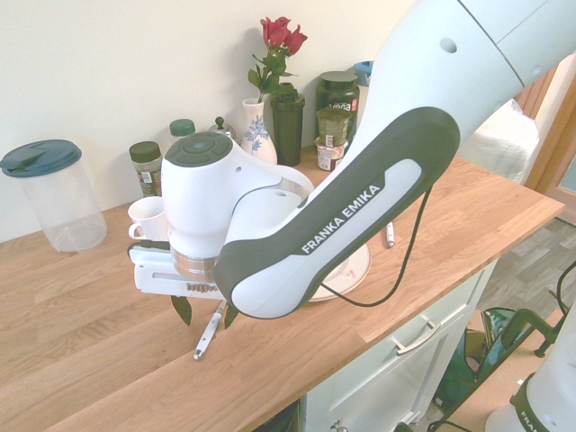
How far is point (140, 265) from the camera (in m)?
0.472
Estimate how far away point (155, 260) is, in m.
0.468
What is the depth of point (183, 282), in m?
0.493
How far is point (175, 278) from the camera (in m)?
0.491
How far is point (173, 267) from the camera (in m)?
0.472
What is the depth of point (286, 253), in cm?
29.5
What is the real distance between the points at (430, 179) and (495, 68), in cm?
8.4
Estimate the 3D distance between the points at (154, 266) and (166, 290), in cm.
5.2
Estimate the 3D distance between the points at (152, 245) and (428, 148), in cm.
36.3
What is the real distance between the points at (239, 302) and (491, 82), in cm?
26.5
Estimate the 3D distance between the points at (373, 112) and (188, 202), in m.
0.202
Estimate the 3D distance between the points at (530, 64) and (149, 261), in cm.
44.6
